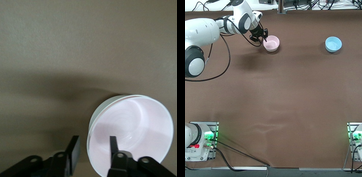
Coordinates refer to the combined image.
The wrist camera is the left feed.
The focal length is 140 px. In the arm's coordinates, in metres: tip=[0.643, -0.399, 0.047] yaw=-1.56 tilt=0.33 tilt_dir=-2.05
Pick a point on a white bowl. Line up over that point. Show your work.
White bowl: at (103, 110)
Spot straight below the gripper: (85, 122)
Offset right in the picture ≈ 0.017 m
Offset up in the picture ≈ 0.032 m
Picture right, in the arm's axes = (cos(yaw), sin(yaw)) = (cos(-1.56), sin(-1.56)) = (0.011, -1.000)
Picture up, in the arm's axes = (-sin(yaw), cos(yaw)) = (1.000, 0.011)
Move = offset right × picture right + offset up × picture up = 0.017 × (0.011, -1.000) + 0.032 × (1.000, 0.011) = (0.032, -0.017) m
Target = tip + move = (0.643, -0.399) + (0.032, -0.017) = (0.675, -0.416) m
Distance to move = √(0.032² + (-0.017)²) = 0.036 m
Lined up to begin with (within 0.02 m)? 0.036 ≥ 0.02, so no
